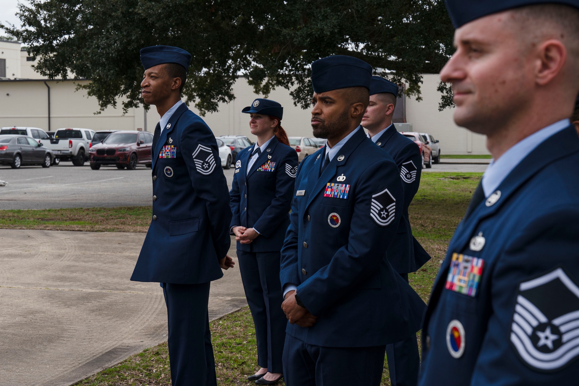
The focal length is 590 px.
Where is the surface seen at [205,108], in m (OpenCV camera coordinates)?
(-2.15, -2.16, 15.25)

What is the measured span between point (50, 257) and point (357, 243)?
6.93 m

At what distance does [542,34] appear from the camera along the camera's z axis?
1079mm

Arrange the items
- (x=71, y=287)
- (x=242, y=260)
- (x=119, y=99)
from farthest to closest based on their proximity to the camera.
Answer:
(x=119, y=99) → (x=71, y=287) → (x=242, y=260)

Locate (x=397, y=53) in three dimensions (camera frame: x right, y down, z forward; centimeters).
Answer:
(220, -283, 1205)

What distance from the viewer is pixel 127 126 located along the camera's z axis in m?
48.2

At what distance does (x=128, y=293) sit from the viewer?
21.4ft

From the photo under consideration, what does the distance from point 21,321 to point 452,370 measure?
5167 millimetres

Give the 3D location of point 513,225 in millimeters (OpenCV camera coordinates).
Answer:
(402, 58, 1066)

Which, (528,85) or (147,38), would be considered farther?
(147,38)

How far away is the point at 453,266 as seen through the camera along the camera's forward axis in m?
1.24

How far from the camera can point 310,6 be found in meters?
11.1

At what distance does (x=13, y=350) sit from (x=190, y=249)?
2.22m

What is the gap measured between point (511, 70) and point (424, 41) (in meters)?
10.7

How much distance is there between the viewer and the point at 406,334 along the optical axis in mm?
2537

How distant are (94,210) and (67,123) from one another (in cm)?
3826

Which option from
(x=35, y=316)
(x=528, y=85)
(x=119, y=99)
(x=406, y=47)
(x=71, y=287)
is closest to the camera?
(x=528, y=85)

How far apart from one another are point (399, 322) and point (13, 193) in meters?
17.4

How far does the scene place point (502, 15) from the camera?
1118mm

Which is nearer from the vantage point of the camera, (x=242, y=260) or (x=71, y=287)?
(x=242, y=260)

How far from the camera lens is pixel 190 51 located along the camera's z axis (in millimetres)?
12797

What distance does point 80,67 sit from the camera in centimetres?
1278
